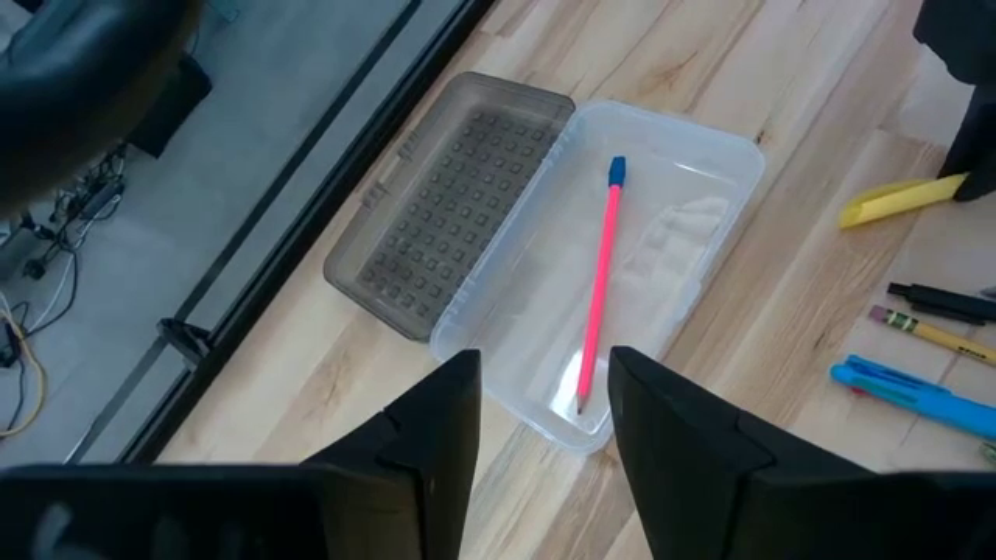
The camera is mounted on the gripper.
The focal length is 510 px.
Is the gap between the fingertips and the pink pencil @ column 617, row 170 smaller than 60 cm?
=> yes
